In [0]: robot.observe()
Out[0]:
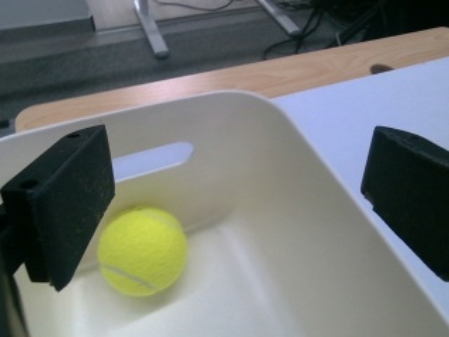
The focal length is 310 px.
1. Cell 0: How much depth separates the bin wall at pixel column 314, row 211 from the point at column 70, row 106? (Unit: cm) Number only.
20.7
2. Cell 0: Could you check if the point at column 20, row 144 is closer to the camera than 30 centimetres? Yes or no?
Yes.
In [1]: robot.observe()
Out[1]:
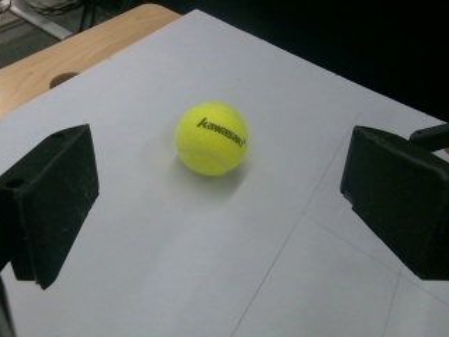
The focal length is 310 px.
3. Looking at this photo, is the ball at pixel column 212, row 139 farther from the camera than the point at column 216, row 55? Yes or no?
No.
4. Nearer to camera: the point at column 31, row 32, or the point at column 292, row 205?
point at column 292, row 205
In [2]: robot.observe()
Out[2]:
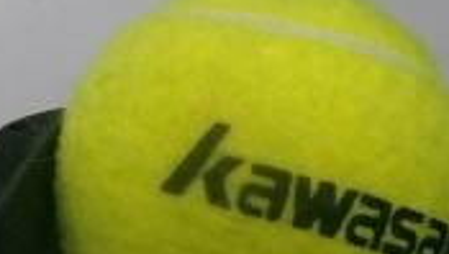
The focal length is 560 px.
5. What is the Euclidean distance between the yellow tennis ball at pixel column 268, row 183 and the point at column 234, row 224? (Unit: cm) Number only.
0.7
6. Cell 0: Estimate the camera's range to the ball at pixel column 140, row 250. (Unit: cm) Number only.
20.9
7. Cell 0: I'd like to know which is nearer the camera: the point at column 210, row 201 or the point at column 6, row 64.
point at column 210, row 201
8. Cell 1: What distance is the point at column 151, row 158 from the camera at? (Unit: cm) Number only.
29.7
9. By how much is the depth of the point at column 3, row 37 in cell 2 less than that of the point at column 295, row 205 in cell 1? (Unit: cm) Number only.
5.5
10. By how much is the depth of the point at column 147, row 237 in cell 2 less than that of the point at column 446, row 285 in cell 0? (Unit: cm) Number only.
20.4
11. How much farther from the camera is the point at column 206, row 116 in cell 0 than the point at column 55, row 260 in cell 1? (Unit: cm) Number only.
12.5
